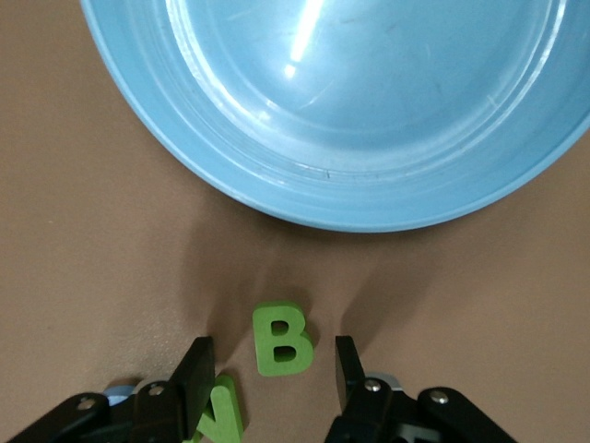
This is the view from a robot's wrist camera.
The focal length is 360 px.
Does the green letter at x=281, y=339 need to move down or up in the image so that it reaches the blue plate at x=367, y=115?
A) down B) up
B
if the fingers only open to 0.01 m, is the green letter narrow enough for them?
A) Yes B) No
B
